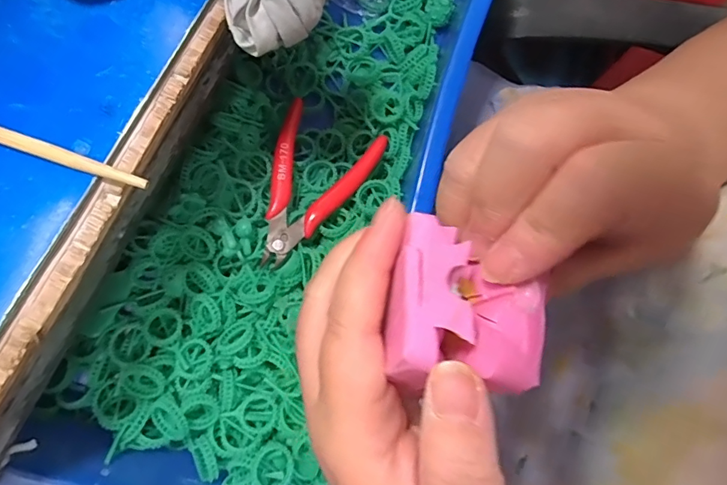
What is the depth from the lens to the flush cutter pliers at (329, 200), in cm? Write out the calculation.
Edges: (385, 136), (261, 262)
Physical size across the view ~ 12.3 cm
Size in pixels = sqrt((385 - 261)**2 + (262 - 136)**2) = 177 px
Focal length ~ 450 px
Depth = focal length * physical size / size in pixels = 450 * 12.3 / 177 = 31.3 cm
